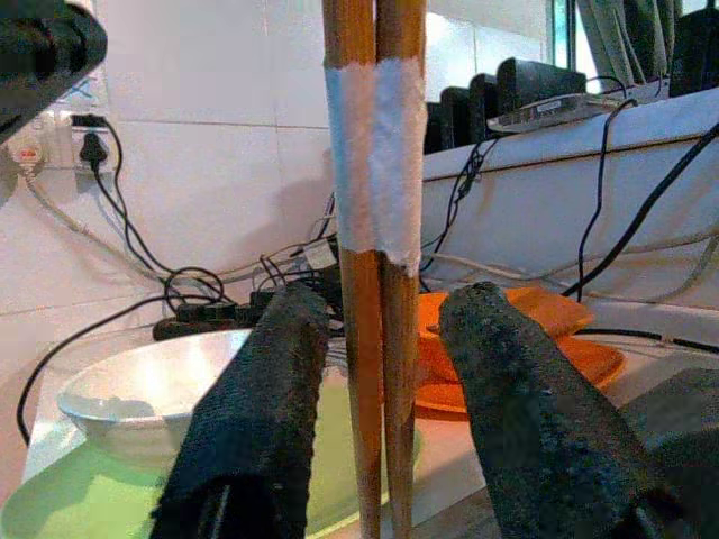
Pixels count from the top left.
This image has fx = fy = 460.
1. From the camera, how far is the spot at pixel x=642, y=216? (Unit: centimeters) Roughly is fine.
Roughly 38 cm.
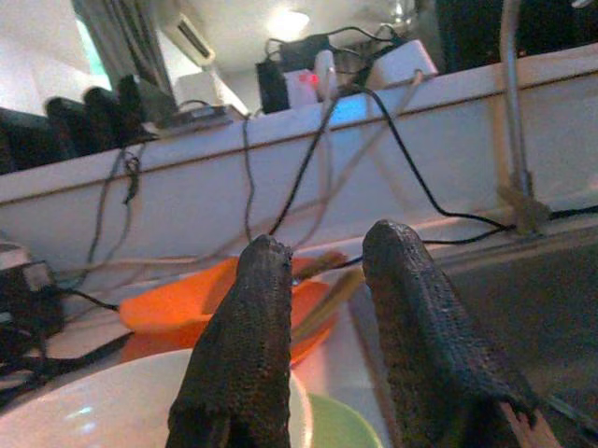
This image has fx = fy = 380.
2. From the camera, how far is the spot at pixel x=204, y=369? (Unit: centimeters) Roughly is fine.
Roughly 6 cm.
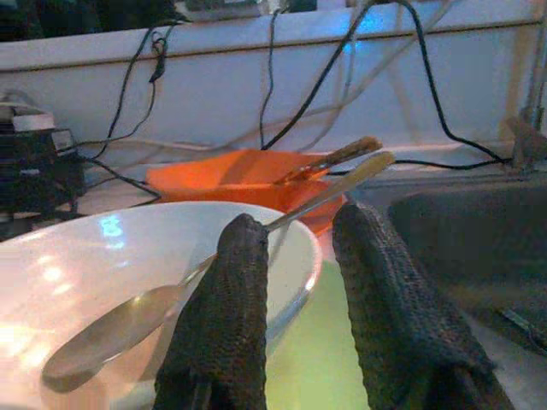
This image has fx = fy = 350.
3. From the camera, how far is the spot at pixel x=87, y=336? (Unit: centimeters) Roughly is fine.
Roughly 16 cm.
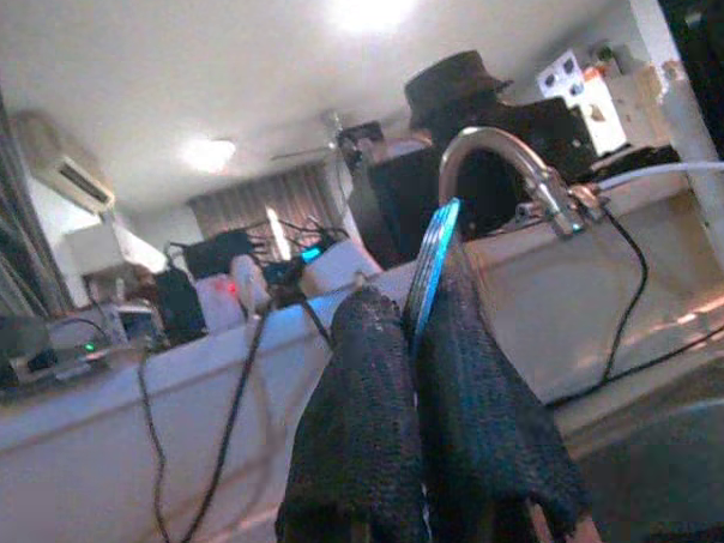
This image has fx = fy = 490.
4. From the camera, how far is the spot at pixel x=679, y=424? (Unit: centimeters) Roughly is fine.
Roughly 50 cm.
